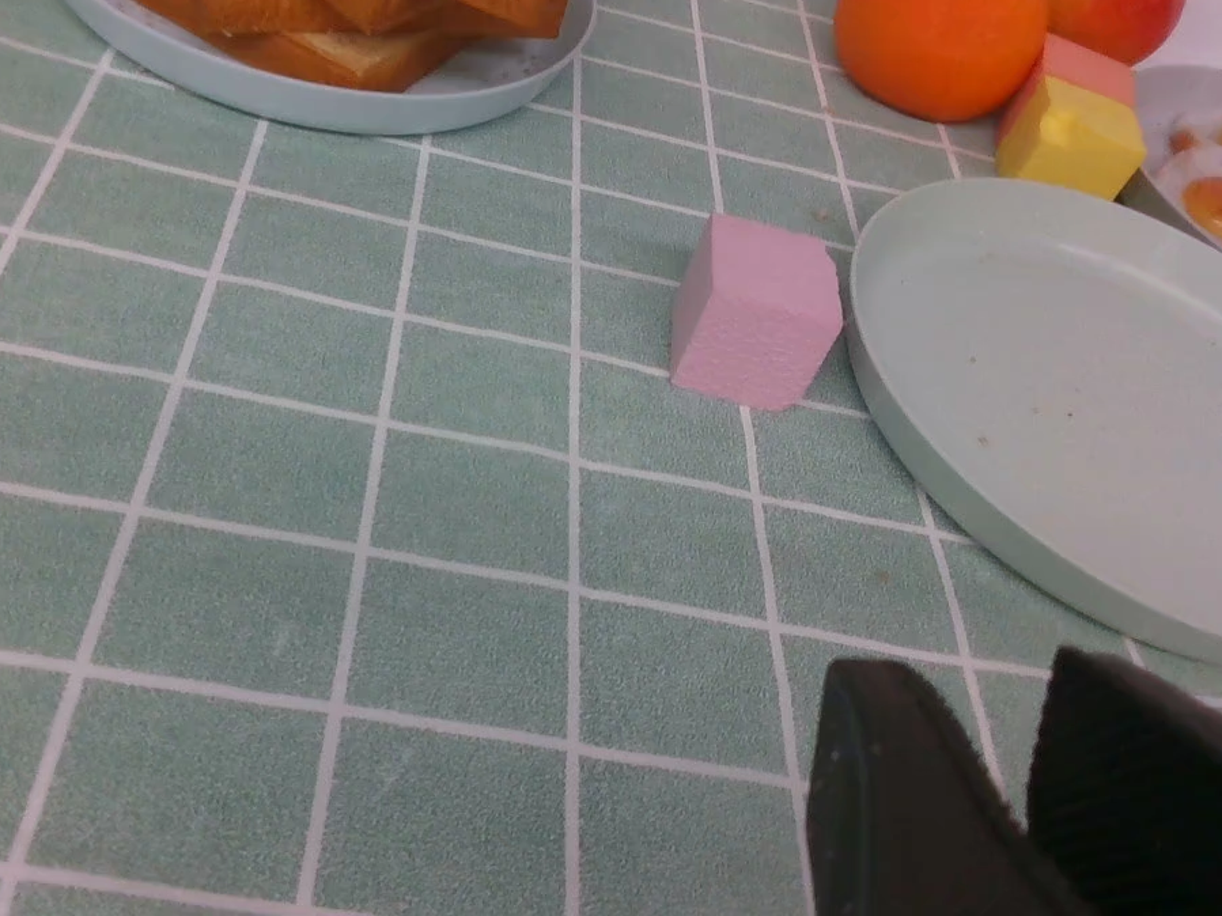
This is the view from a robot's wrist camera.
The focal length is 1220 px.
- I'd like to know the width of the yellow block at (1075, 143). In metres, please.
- About 0.043m
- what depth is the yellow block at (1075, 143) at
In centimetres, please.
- About 40.7cm
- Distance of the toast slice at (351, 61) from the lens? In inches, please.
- About 13.8in
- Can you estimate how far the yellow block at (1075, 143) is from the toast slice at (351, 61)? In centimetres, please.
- About 23.9cm
